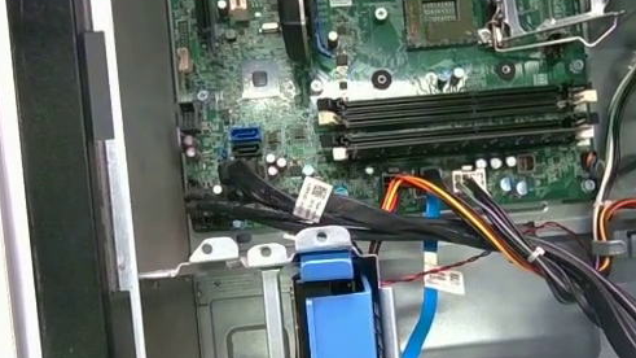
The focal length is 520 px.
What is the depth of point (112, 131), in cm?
15.0
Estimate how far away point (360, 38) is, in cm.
30.4
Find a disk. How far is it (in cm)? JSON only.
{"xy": [328, 330], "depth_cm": 16.3}
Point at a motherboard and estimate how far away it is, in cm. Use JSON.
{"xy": [451, 44], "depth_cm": 30.5}
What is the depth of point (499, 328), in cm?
32.6
